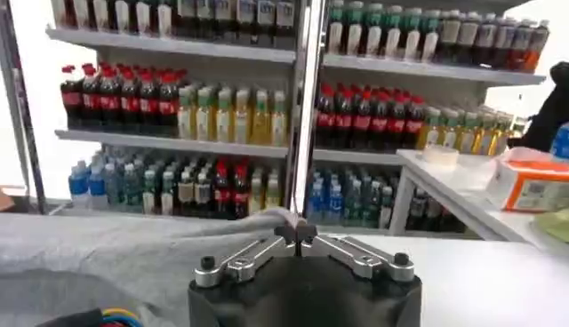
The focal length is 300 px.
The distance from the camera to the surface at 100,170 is 1186 mm.
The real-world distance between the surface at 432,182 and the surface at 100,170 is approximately 1215 mm.
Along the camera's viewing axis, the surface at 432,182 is 780 mm out.
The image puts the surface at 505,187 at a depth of 597 mm.
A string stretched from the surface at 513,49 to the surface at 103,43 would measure 1529 mm.
